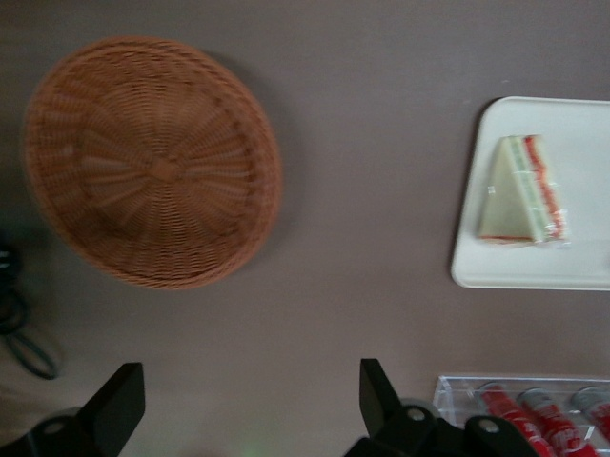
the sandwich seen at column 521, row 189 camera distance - 0.442m.
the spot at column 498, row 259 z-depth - 0.531m.
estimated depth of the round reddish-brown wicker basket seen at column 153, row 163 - 0.463m.
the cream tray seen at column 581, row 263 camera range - 0.538m.
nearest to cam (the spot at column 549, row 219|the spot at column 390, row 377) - The spot at column 549, row 219.
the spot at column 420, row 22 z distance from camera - 0.425m.
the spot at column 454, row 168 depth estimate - 0.486m.
